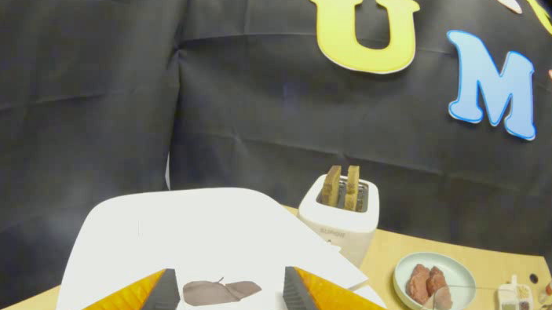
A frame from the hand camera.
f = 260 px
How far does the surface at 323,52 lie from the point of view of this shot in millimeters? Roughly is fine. 706 millimeters.
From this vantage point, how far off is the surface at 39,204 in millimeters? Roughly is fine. 519 millimeters.
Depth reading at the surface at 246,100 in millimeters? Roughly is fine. 825 millimeters.
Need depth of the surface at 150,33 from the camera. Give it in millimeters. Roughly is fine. 739 millimeters.
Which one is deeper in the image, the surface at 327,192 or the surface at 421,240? The surface at 421,240.
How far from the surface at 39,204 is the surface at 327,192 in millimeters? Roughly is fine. 854 millimeters.
